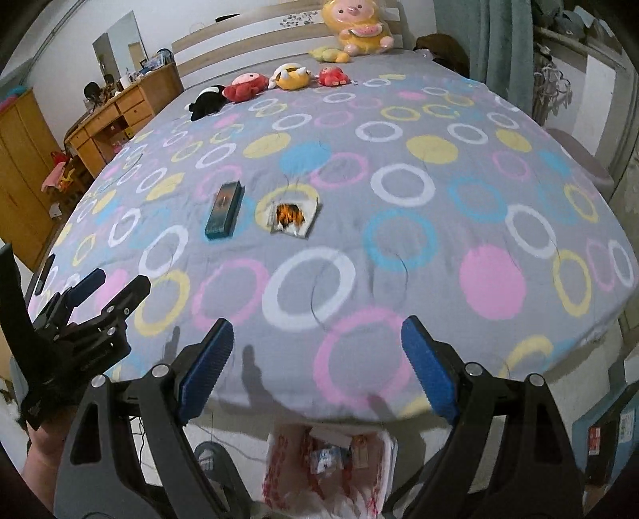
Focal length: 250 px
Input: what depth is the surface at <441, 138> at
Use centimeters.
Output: Roughly 43.6 centimeters from the viewpoint.
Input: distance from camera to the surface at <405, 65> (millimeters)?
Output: The depth is 909 millimeters.
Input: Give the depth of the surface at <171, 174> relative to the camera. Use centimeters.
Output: About 52.7 centimeters from the camera.
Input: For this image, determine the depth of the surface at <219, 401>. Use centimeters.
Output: About 21.8 centimeters.
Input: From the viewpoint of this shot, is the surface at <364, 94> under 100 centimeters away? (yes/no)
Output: yes
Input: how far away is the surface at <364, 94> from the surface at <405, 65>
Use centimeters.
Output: approx 60.0 centimeters
